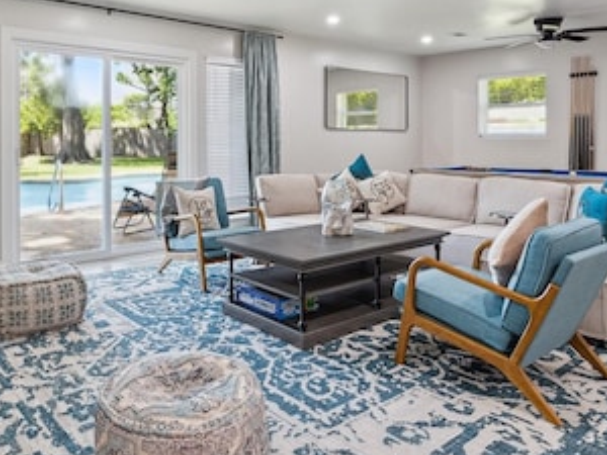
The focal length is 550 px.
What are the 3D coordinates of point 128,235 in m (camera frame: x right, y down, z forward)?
(-1.92, 0.07, 5.88)

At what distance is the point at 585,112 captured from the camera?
754cm

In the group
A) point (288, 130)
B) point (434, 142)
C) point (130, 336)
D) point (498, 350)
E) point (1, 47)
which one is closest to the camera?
point (498, 350)

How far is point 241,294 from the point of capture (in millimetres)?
3821

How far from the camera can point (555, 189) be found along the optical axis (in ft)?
16.7

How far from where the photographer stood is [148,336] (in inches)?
134

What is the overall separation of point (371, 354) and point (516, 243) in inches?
39.6

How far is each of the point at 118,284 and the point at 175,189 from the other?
3.09ft

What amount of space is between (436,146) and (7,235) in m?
6.63

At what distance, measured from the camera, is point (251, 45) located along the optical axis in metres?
6.31

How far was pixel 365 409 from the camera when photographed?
2.66 meters

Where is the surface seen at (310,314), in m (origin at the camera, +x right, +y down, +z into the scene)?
(0.02, 0.52, 3.59)

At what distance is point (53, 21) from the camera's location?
4723mm

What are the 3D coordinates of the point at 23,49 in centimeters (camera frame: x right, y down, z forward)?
(-257, -163, 462)

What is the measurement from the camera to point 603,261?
270 centimetres

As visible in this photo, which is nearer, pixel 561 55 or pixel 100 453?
pixel 100 453

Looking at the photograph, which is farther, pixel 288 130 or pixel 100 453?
pixel 288 130

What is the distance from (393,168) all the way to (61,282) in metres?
6.28

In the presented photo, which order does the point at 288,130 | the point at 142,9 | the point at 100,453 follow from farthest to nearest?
the point at 288,130, the point at 142,9, the point at 100,453

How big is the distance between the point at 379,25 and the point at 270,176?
7.91 feet

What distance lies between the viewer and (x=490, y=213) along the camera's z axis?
5.46 meters

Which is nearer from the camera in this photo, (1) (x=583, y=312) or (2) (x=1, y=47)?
(1) (x=583, y=312)

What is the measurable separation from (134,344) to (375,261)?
190 centimetres
